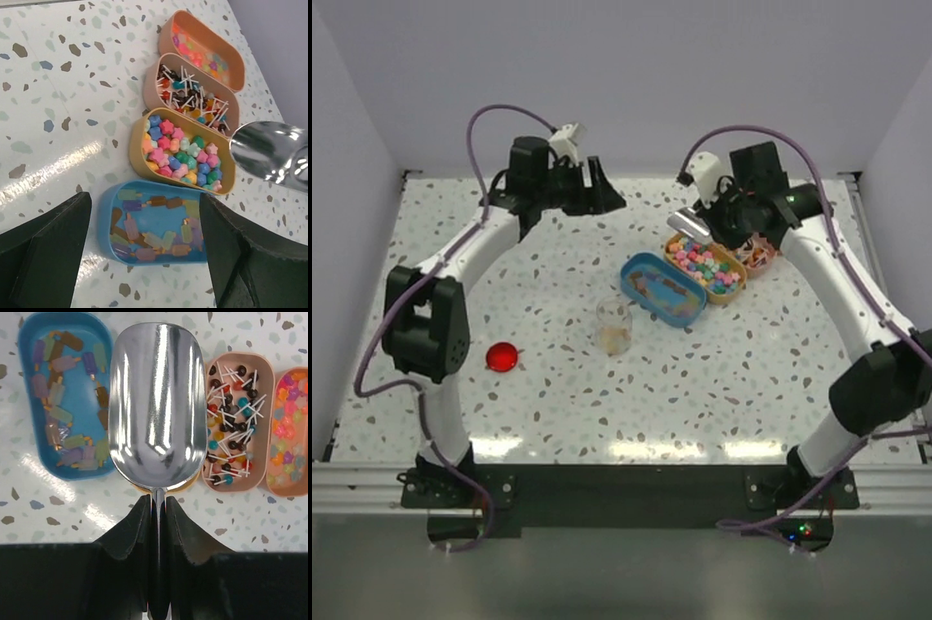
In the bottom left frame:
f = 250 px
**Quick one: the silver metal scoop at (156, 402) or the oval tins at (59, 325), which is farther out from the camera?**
When the oval tins at (59, 325) and the silver metal scoop at (156, 402) are compared by camera distance, the farther is the oval tins.

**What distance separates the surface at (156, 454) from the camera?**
The photo places the surface at (156, 454) at a depth of 5.4 in.

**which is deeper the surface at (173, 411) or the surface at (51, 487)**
As for the surface at (173, 411) and the surface at (51, 487), the farther away is the surface at (51, 487).

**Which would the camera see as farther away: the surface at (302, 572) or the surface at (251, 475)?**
Of the surface at (302, 572) and the surface at (251, 475), the more distant from the viewpoint is the surface at (251, 475).

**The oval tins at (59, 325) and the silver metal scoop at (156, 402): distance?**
The real-world distance between the oval tins at (59, 325) and the silver metal scoop at (156, 402) is approximately 9.4 in.

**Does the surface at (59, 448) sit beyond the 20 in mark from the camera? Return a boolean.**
False

